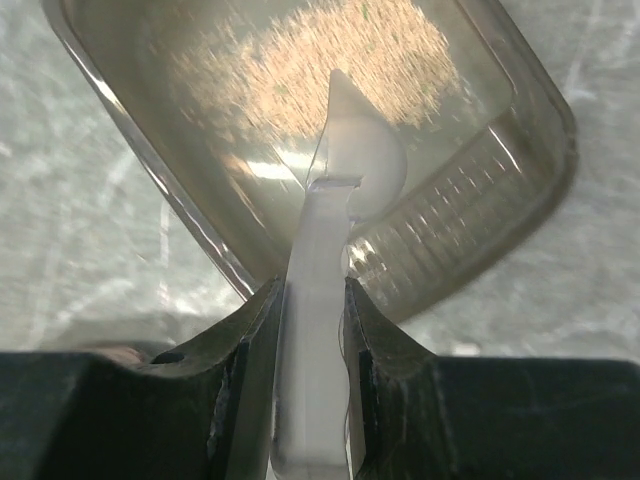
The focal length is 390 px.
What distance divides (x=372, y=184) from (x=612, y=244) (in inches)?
9.96

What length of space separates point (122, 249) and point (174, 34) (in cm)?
20.8

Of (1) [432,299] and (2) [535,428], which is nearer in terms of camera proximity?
(2) [535,428]

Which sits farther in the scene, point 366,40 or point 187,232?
point 187,232

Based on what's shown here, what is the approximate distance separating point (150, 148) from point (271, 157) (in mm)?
108

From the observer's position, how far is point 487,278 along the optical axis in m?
0.335

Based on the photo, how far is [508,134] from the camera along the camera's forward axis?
0.800ft

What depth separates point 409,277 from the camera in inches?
10.57

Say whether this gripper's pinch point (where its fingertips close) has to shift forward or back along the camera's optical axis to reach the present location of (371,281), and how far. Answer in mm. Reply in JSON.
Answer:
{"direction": "forward", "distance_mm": 126}

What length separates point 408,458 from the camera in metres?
0.043

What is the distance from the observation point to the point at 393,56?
0.321m

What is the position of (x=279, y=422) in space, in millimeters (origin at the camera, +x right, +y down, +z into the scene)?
(-14, 55, 116)

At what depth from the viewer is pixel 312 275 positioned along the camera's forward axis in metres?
0.142

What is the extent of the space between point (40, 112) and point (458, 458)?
0.481 meters

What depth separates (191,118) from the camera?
0.354 metres

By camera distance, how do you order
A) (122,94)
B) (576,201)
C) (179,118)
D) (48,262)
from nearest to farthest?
1. (122,94)
2. (576,201)
3. (179,118)
4. (48,262)

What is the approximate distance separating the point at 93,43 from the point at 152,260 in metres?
0.192

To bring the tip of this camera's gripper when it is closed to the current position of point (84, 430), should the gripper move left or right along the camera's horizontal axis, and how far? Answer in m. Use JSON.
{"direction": "left", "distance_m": 0.016}

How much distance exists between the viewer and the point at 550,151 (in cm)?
23.5

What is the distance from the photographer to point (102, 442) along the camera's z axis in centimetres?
3.6

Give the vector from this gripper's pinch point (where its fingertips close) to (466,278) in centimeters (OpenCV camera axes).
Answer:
(10.0, 0.9, 11.6)

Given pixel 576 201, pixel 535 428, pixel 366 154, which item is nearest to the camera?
pixel 535 428

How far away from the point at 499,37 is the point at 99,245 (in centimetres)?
39.0

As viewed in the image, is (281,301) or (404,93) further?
(404,93)

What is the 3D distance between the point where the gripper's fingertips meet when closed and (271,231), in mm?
213

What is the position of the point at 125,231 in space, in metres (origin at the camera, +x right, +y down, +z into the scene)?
(-0.198, -0.006, 0.384)

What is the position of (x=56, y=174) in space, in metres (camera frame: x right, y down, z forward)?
(-0.271, -0.064, 0.389)
